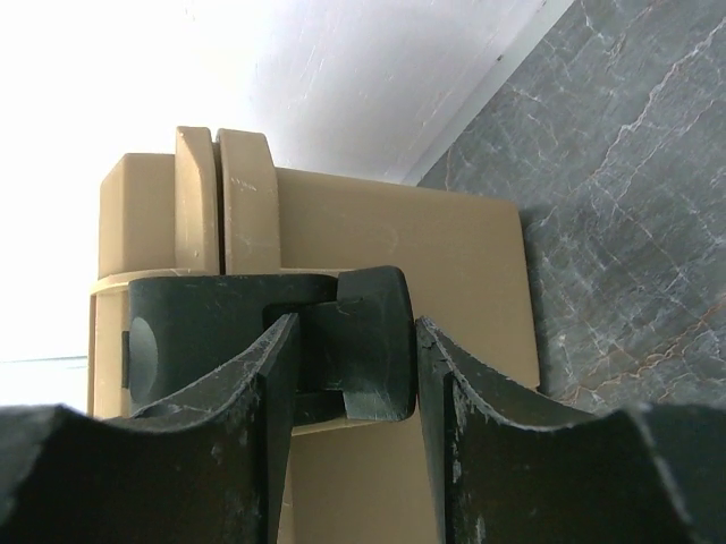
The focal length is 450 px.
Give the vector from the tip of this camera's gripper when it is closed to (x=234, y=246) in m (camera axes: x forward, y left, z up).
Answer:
(0.009, 0.043, 0.027)

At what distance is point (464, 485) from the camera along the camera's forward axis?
72mm

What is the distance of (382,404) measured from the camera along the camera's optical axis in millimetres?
134

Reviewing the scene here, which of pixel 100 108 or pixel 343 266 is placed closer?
pixel 343 266

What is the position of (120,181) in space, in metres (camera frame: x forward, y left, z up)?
(0.172, 0.093, 0.036)

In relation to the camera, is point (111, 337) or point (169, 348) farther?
point (111, 337)

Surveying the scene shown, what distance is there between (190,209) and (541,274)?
18.9cm

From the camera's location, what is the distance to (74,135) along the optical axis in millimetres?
317

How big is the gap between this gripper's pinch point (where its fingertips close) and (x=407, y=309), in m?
0.021

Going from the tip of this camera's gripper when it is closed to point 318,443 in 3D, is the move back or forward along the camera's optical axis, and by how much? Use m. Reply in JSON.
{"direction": "forward", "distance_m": 0.021}

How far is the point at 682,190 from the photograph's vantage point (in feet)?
0.590

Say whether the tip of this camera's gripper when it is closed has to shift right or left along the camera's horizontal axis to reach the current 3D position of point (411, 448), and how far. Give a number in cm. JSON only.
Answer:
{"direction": "right", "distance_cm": 2.4}

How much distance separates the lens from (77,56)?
0.259 m

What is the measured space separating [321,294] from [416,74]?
221 millimetres

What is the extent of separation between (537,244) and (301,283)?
0.520ft

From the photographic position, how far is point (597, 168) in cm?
21.6

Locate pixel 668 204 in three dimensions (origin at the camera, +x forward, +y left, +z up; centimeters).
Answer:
(18.5, -12.9, 2.9)

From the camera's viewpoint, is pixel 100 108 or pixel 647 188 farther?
pixel 100 108

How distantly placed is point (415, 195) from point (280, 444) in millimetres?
155

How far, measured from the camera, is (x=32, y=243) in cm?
44.5

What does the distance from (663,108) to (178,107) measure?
287mm

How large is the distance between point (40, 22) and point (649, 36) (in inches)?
11.97

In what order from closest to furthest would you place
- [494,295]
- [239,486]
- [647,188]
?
1. [239,486]
2. [647,188]
3. [494,295]

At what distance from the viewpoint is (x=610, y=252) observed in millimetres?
210

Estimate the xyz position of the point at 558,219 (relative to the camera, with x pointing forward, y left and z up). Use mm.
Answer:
(239, -107, 29)

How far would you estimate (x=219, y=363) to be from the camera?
0.140 metres

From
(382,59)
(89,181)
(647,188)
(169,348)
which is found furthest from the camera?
(89,181)
